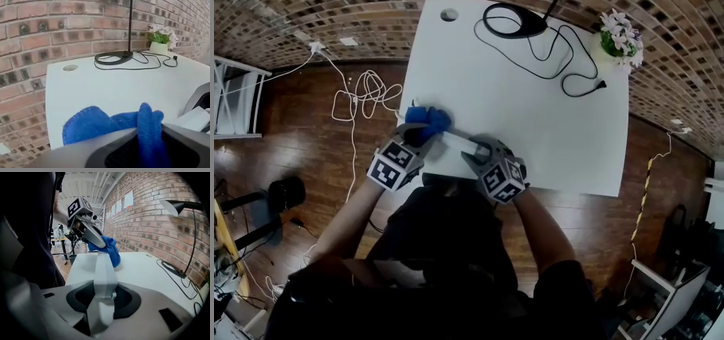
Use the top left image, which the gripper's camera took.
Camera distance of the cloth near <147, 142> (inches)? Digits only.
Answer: 3.1
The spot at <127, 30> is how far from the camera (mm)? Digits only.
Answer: 539
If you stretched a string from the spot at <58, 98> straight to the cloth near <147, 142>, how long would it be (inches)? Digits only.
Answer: 9.7
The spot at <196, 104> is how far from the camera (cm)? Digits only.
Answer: 13.8
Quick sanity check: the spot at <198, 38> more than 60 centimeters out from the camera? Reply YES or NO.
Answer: YES
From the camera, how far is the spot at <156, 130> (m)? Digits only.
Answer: 0.085
